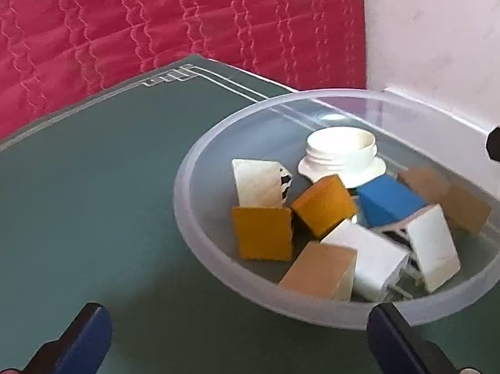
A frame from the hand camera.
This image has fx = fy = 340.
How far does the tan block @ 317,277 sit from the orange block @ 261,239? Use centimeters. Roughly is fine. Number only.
4
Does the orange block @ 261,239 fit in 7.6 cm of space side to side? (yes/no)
yes
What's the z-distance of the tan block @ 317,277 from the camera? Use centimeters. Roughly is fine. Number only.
16
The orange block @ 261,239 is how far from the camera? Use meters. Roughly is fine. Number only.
0.18
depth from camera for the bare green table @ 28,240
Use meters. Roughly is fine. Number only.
0.24
